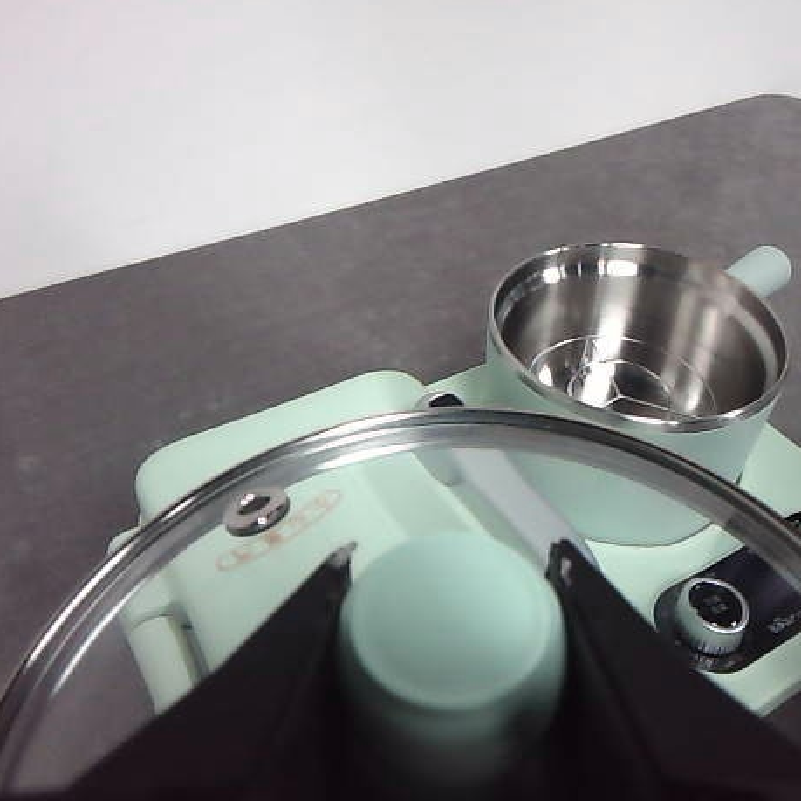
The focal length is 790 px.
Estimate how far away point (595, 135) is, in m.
0.905
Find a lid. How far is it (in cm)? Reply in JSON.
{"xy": [381, 578], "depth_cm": 10.5}
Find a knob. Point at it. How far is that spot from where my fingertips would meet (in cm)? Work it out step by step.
Where the fingertips would meet: pixel (457, 573), depth: about 12.3 cm
Knob: pixel (711, 609), depth: about 37.0 cm
Ahead = object depth - fingertip depth = 37.0 - 12.3 = 24.7 cm
Right of the fingertips: about 12.0 cm
Down from the fingertips: about 7.6 cm
Straight-line distance = sqrt(ahead^2 + right^2 + down^2) = sqrt(24.7^2 + 12.0^2 + 7.6^2) = 28.5 cm
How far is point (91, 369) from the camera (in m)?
0.595
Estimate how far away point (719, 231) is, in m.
0.769
